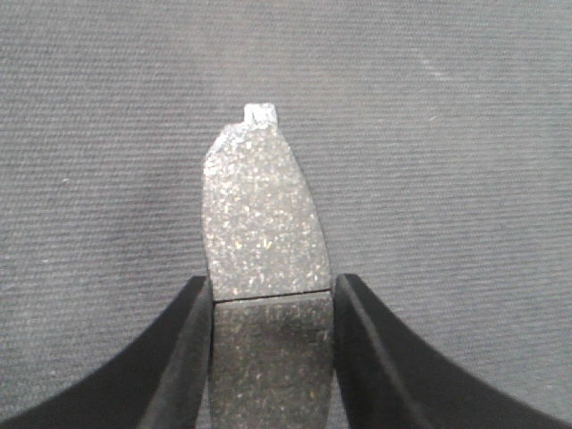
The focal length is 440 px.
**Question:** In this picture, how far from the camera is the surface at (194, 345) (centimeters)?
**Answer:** 9.1 cm

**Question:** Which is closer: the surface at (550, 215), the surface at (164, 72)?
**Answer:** The surface at (164, 72)

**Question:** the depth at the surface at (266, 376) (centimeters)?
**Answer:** 11.1 cm

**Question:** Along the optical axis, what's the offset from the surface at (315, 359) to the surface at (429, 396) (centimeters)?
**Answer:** -4.4 cm

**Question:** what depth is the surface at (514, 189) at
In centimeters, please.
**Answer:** 20.1 cm

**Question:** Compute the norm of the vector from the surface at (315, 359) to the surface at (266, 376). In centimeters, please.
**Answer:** 1.3 cm

